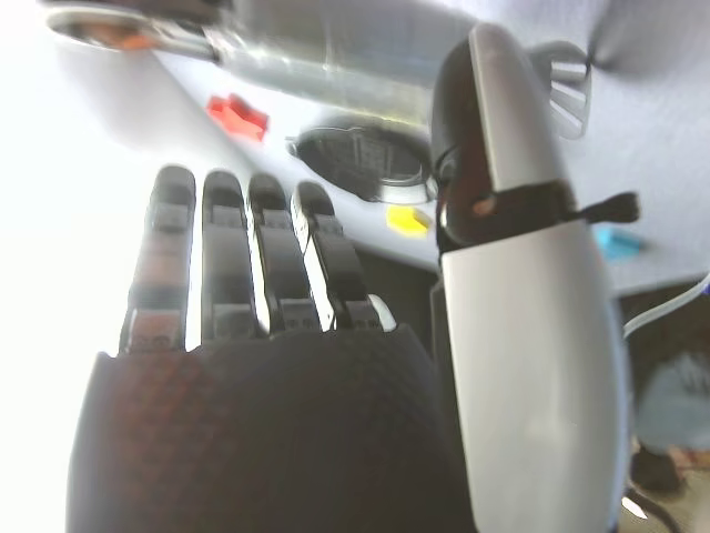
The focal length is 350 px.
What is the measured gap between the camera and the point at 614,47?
0.566 ft

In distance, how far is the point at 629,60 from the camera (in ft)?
0.579

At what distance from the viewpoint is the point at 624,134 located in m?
0.230

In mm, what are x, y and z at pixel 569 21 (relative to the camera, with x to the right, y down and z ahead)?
(106, -127, 168)

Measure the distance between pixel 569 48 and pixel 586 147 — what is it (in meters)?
0.100

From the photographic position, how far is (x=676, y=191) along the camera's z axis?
10.62 inches

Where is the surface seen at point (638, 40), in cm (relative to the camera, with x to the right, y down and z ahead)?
(13.8, -11.7, 16.4)

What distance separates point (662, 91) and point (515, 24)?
0.093 m

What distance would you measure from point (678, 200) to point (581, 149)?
0.102m

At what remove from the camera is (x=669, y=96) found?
18.9 centimetres

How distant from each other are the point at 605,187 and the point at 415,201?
23.2cm

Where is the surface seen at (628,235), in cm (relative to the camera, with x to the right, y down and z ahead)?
(29.0, -4.4, 36.7)

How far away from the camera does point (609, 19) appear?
15.9cm

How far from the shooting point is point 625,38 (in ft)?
0.544

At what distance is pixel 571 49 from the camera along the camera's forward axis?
0.182 m

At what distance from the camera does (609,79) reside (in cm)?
19.2

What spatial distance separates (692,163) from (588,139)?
0.235 feet
